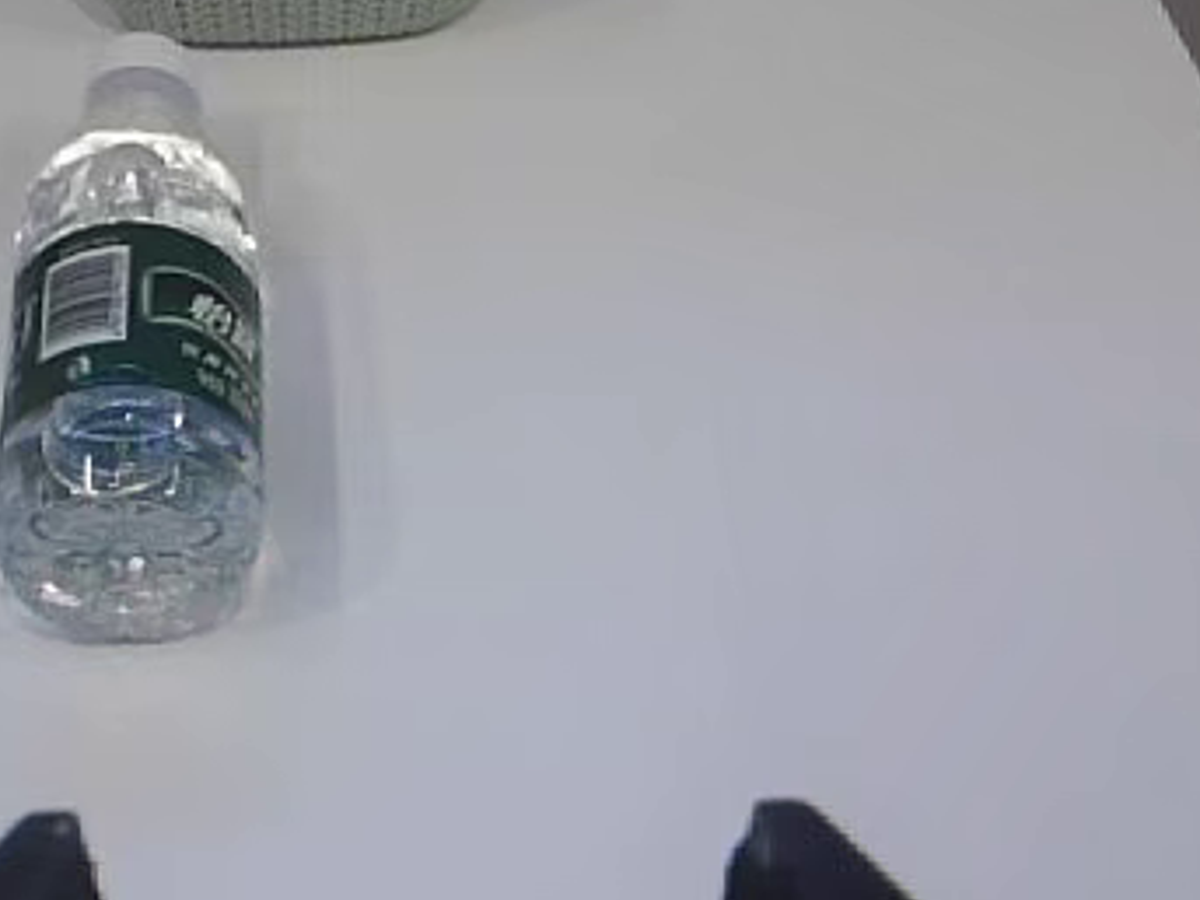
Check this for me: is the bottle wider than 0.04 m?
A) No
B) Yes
B
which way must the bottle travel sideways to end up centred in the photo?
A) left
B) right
B
